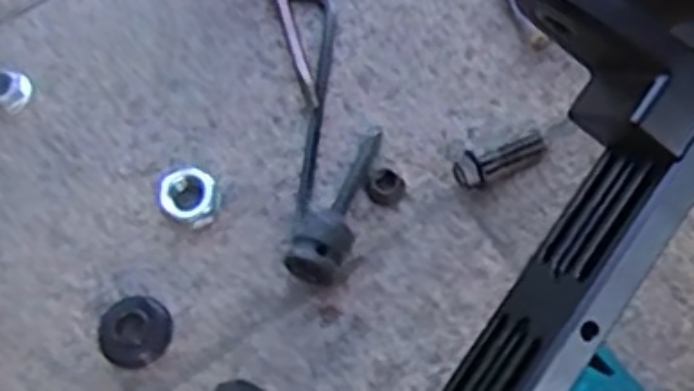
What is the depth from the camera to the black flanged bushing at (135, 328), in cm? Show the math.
Edge pixels: (97, 332), (173, 332)
True span across the line of sight ~ 3.3 cm
Span in pixels = 173 - 97 = 76 px
Focal length ~ 1010 px
Distance from the camera = focal length * true span / span in pixels = 1010 * 3.3 / 76 = 43.9 cm
